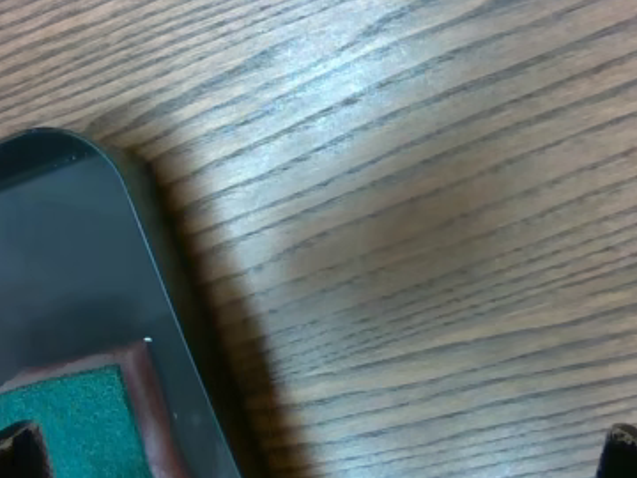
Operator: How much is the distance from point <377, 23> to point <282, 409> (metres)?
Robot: About 0.148 m.
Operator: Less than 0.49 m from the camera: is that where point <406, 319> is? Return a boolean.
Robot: True
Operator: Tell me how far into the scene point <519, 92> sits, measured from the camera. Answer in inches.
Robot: About 7.7 in.
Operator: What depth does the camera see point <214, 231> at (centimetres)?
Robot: About 21.5 cm.
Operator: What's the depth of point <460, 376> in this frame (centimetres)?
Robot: About 21.6 cm.
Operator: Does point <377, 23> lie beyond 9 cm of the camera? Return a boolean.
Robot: True
